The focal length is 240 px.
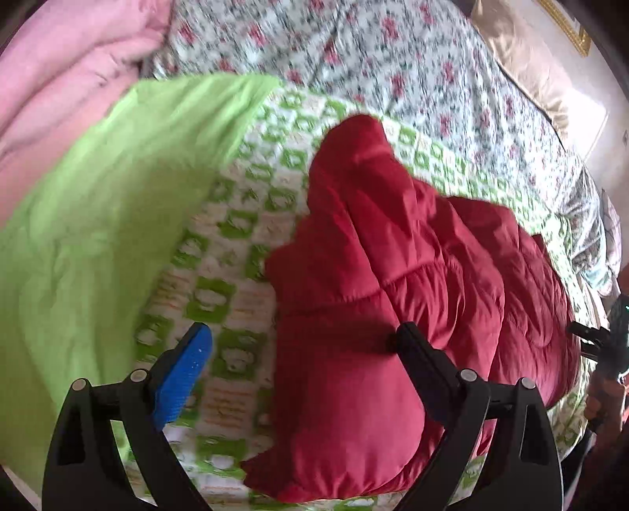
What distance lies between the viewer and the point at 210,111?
1.119 feet

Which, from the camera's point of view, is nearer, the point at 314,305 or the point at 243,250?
the point at 314,305

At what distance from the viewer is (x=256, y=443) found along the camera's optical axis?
0.132 metres

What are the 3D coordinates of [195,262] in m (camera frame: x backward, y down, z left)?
(-0.218, 0.005, 0.104)

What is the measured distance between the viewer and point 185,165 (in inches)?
11.54

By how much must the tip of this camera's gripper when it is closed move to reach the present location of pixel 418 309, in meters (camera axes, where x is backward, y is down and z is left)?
(0.006, -0.006, -0.065)

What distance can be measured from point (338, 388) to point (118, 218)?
283 mm

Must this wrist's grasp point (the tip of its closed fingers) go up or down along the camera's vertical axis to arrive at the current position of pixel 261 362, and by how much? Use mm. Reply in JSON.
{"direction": "down", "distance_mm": 45}

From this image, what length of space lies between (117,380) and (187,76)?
51.3 centimetres

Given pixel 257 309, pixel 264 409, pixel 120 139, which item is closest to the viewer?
pixel 264 409

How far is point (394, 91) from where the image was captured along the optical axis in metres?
0.382

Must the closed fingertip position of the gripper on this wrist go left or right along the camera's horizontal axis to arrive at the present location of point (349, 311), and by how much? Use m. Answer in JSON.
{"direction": "right", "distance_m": 0.023}

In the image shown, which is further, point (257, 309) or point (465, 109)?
point (465, 109)

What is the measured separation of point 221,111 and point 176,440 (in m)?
0.444

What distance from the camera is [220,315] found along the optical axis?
0.191 metres

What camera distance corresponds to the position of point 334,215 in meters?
0.147

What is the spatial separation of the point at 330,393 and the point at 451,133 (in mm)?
586

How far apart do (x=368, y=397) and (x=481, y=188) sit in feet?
1.918

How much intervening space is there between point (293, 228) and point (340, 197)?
0.358 feet

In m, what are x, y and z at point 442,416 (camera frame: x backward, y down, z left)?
(-0.060, 0.055, -0.048)

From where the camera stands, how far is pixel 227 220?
254 millimetres

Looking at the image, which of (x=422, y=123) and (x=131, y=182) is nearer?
(x=131, y=182)

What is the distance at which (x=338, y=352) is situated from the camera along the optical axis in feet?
0.355

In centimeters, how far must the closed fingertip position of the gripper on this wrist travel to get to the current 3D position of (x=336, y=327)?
2.2

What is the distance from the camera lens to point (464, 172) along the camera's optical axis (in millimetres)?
456

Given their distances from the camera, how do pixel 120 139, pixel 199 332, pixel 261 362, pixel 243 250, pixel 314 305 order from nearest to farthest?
pixel 199 332
pixel 314 305
pixel 261 362
pixel 243 250
pixel 120 139

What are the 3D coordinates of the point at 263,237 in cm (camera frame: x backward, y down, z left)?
(-24.7, -2.1, 4.1)
